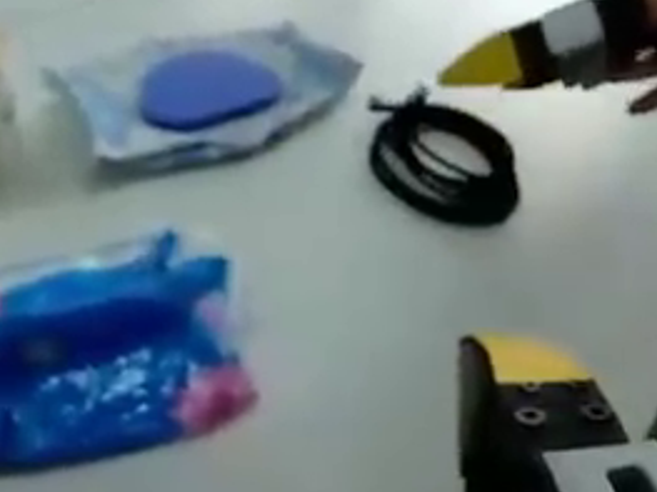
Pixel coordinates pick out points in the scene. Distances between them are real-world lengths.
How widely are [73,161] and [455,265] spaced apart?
9.34 inches

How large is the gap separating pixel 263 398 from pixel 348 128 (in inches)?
8.30

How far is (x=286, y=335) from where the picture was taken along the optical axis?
0.252 metres

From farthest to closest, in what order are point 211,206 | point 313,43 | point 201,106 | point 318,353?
1. point 313,43
2. point 201,106
3. point 211,206
4. point 318,353

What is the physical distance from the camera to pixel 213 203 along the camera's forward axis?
0.972ft

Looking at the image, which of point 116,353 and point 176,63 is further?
point 176,63

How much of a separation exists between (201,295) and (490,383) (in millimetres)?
152

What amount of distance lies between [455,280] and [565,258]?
0.090m

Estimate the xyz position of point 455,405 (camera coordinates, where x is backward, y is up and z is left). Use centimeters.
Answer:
(-24.6, -7.8, -6.5)

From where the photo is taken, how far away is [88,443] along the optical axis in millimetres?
184

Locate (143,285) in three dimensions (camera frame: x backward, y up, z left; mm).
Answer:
(-214, -18, 76)

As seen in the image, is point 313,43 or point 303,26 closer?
point 313,43

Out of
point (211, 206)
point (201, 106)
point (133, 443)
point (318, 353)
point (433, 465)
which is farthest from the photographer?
point (201, 106)

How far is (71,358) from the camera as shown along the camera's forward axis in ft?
0.644

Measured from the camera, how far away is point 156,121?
1.035 ft

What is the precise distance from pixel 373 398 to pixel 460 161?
0.195 metres

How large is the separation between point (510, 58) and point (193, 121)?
0.200 m

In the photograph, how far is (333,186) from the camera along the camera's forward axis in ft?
1.075

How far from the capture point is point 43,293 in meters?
0.222

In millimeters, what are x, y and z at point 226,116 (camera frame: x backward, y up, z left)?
(-339, 86, 67)

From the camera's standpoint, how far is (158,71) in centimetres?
34.6

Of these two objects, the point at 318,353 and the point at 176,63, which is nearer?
the point at 318,353

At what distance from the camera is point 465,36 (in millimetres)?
524
